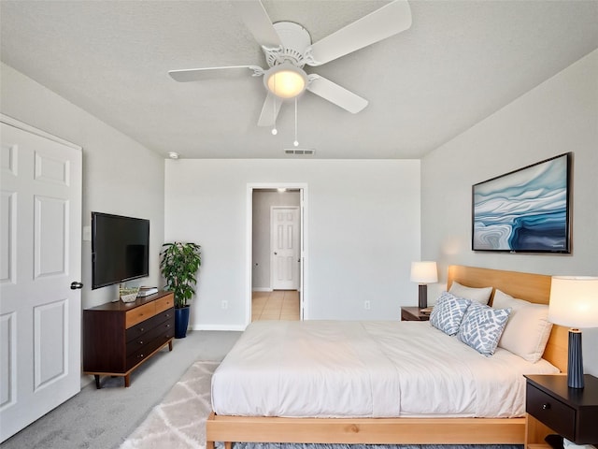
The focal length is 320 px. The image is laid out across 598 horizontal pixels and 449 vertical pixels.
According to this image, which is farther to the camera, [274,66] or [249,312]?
[249,312]

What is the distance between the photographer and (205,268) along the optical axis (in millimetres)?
4754

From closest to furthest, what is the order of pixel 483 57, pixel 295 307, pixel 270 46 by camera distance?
1. pixel 270 46
2. pixel 483 57
3. pixel 295 307

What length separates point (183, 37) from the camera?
1846 millimetres

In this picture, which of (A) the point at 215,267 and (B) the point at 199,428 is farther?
(A) the point at 215,267

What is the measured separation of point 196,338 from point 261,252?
3914 millimetres

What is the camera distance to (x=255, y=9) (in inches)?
53.5

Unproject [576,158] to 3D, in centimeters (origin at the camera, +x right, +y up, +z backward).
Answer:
(182, 43, -209)

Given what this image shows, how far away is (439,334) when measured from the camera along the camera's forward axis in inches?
105

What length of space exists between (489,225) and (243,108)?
2526 mm

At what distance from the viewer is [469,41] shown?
188cm

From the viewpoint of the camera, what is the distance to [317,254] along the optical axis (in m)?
4.73

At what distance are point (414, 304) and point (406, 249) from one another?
2.68ft

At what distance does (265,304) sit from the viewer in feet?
21.2

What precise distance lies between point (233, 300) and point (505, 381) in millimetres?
3575

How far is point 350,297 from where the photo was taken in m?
4.70

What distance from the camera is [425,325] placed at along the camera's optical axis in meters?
2.96

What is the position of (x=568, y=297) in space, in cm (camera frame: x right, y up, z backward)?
(144, -39, -170)

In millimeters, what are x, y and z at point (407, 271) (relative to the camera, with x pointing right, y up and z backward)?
(1618, -701, -4715)

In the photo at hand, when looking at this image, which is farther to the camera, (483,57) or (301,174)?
(301,174)

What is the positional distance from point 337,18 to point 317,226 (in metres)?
3.27

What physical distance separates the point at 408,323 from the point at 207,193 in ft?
10.8

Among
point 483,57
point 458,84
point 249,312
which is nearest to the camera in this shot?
point 483,57
